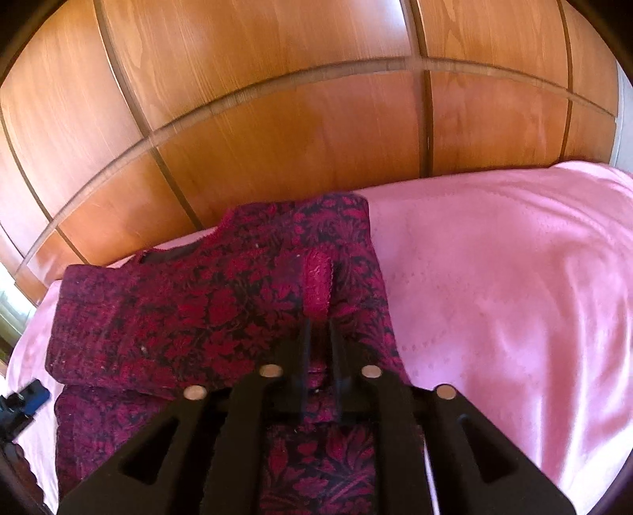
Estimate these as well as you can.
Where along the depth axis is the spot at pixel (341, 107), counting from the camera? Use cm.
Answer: It's 27.2 centimetres away.
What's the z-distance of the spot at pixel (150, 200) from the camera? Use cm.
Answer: 34.5 centimetres or so.
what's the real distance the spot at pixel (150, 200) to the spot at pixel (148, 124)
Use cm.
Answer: ~14.4 centimetres
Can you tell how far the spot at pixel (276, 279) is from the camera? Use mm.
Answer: I'd say 157 millimetres.
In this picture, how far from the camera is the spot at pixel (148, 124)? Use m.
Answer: 0.241 metres from the camera.
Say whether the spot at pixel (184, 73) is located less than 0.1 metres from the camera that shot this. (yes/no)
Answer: No.
